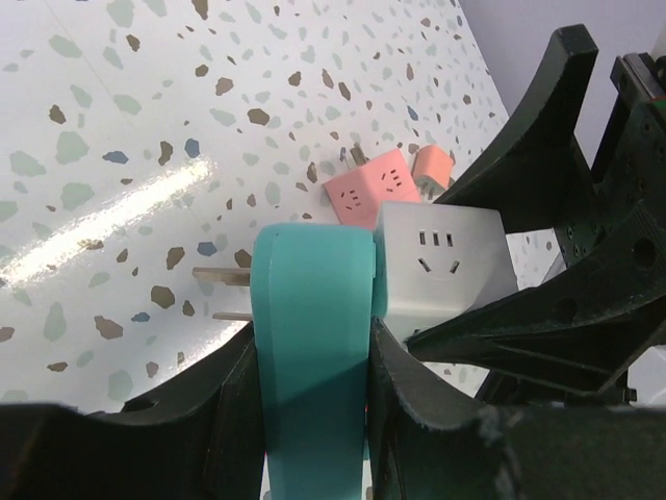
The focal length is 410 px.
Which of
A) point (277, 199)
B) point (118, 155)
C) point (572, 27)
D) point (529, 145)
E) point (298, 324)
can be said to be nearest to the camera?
point (298, 324)

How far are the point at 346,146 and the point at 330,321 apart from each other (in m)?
0.34

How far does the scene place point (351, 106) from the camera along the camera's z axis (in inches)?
16.97

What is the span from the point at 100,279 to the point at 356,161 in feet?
0.84

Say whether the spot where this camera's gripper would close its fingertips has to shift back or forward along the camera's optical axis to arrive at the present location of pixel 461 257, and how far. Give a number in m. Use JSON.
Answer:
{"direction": "forward", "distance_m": 0.030}

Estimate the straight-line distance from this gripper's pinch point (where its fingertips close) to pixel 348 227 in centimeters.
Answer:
4.7

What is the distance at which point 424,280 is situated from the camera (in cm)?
17.0

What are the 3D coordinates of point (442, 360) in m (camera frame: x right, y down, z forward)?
(0.047, 0.049, 0.186)

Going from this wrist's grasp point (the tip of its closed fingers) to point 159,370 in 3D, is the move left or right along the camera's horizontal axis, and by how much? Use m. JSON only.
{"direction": "left", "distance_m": 0.122}

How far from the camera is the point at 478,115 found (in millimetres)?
575

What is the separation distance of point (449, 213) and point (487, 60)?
1.766 feet

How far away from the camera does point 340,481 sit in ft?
0.42

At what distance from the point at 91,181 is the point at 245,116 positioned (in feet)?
0.45

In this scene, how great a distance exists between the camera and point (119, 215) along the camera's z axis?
0.29 metres

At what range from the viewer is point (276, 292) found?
103mm

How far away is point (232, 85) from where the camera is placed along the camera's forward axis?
0.35 metres

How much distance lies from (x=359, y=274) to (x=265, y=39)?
13.70 inches

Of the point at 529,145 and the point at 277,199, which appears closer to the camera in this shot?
the point at 529,145

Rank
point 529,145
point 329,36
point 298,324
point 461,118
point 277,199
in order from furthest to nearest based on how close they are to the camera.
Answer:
1. point 461,118
2. point 329,36
3. point 277,199
4. point 529,145
5. point 298,324

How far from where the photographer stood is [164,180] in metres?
0.31

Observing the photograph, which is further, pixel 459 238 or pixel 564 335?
pixel 459 238

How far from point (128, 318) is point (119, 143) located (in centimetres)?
12.6

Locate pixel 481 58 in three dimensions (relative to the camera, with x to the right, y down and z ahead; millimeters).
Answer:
(210, -288, 597)

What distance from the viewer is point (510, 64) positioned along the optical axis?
1.991 ft

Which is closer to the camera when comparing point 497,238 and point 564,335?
point 564,335

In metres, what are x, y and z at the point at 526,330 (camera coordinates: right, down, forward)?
(0.066, 0.027, 0.143)

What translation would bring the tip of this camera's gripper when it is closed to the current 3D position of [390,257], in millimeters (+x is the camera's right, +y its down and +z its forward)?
(30, -22, 27)
